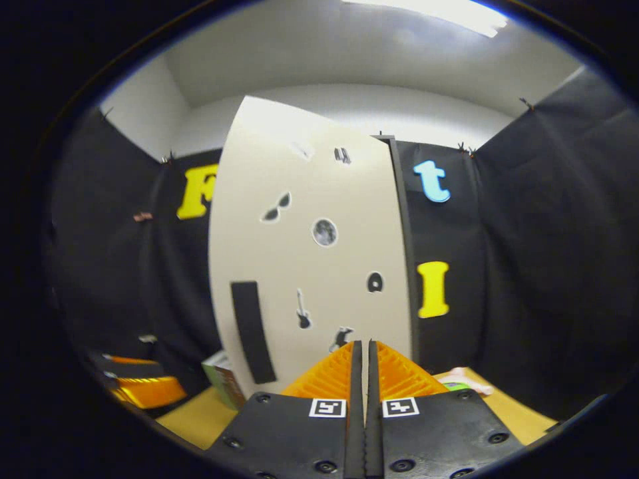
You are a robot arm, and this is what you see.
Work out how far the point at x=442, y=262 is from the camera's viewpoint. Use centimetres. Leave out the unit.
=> 84.7
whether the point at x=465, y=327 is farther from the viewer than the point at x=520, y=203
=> yes
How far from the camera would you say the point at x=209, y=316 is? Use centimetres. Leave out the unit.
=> 82.3
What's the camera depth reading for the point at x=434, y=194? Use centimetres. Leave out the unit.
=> 89.7
